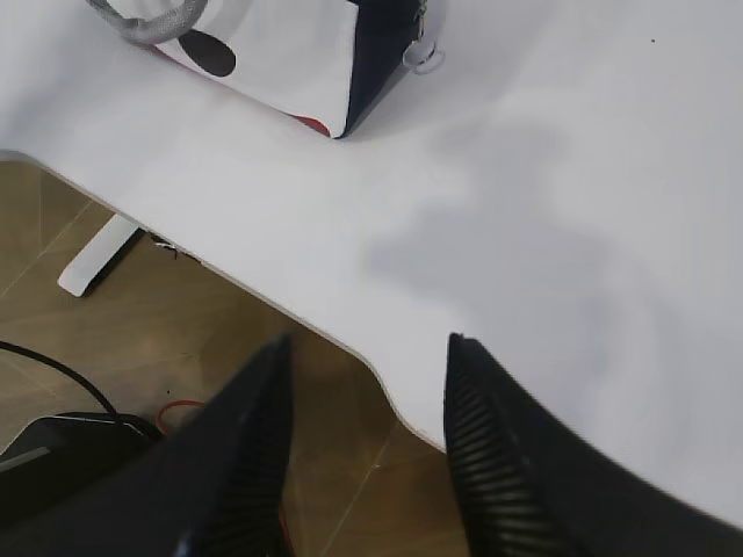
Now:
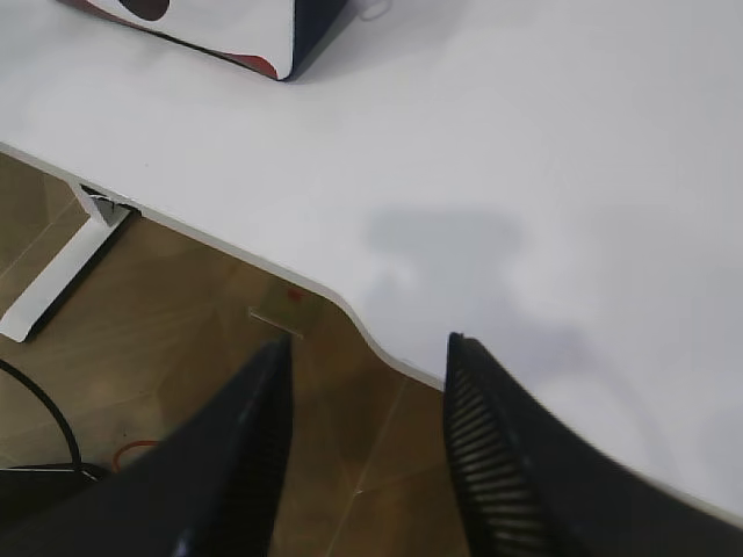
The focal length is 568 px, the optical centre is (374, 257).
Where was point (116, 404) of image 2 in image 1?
[161, 362]
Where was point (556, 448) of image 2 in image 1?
on the gripper
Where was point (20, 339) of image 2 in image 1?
[78, 294]
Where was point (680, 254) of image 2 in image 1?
[690, 346]
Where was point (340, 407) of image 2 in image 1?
[365, 386]
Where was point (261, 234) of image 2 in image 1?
[305, 295]
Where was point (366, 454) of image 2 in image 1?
[385, 432]
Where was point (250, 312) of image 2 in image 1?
hidden
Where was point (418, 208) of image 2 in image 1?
[449, 279]
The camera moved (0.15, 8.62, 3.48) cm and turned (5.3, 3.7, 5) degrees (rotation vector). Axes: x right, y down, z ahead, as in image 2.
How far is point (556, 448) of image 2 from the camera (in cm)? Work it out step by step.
Same point in image 1: it moves with the camera, so can't triangulate
Depth by eye ≈ 7.8 cm
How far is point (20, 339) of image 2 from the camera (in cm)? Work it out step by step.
Same point in image 1: (78, 294)
Lens distortion: small
Without the rotation = (78, 294) rotated by (-5.3, -3.7, -5) degrees = (32, 378)
Disparity in y = 378 - 339 = 39 px
Pixels from centre = 378 - 257 = 121 px
Depth = (focal length × move down - pixels from centre × move ahead) / disparity = (568 × 8.62 - 121 × 3.48) / 39 = (4896.16 - 421.08) / 39 = 4475.08 / 39 = 114.7 cm
